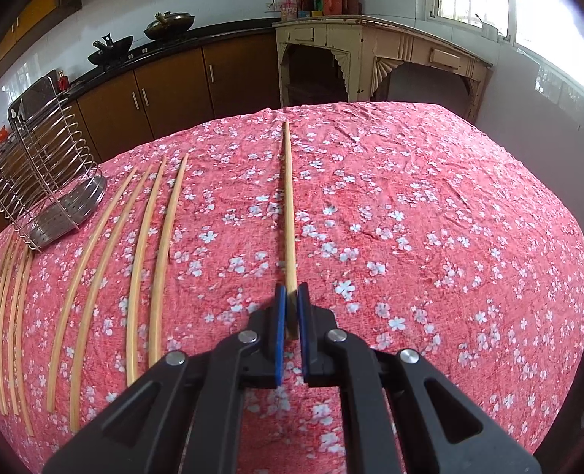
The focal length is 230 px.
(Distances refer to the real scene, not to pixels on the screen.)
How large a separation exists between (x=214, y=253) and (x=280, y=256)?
0.143 feet

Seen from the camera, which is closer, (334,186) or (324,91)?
(334,186)

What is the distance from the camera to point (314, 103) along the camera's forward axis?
0.879m

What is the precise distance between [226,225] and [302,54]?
128.0 cm

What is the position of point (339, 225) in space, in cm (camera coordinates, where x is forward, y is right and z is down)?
(16.2, 3.3, -0.8)

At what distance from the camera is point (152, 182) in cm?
20.5

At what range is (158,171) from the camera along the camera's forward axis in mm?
216

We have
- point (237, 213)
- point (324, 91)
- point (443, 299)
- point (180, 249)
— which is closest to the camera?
point (443, 299)

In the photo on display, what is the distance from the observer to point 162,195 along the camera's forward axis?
190 mm

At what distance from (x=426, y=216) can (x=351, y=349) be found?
14.4 centimetres

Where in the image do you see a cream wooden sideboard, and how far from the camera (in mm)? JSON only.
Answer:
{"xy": [373, 59], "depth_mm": 477}

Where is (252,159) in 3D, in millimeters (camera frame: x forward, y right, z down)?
(219, -39, -76)

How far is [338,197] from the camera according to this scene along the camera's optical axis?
0.181 meters

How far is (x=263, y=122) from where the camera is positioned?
28.1cm

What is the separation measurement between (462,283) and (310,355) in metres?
0.124

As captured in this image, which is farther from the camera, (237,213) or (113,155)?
(113,155)

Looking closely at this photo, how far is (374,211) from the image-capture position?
17.0cm

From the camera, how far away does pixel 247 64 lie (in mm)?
986
